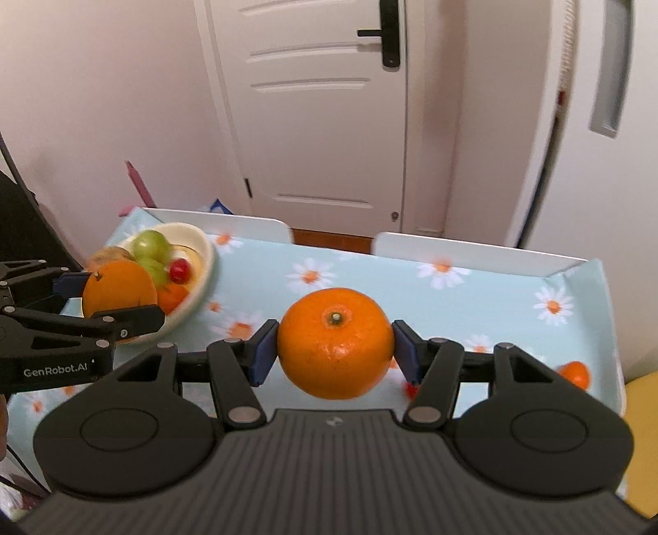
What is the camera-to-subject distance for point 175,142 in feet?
3.342

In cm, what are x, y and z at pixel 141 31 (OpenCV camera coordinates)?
(-65.0, -75.0, 68.2)

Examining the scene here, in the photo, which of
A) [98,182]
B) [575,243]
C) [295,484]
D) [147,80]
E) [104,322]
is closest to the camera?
[295,484]

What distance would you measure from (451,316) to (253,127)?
121.6 centimetres

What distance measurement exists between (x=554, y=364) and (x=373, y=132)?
3.485 ft

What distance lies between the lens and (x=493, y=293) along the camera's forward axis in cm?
30.6

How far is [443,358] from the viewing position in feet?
0.277

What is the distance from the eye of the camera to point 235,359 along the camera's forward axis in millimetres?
85

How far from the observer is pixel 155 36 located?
74.6cm

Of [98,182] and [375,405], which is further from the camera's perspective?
[98,182]

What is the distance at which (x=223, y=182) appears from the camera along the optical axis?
4.525ft

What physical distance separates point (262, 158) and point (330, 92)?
1.507ft

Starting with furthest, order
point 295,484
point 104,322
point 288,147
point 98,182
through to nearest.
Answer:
1. point 288,147
2. point 98,182
3. point 104,322
4. point 295,484

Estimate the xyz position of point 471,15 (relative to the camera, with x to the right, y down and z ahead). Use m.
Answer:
(0.370, -0.634, 0.573)

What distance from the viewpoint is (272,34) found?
36.59 inches

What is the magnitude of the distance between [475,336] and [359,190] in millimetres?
1118

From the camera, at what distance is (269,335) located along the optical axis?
0.402 ft

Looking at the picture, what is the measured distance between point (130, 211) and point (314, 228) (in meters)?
1.056

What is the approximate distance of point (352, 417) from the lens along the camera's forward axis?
0.175 ft

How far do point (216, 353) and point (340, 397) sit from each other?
5.9cm

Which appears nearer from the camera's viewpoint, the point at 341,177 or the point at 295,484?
the point at 295,484

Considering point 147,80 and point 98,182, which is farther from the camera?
point 147,80

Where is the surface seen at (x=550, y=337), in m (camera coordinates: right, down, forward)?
(0.229, 0.090, 0.255)
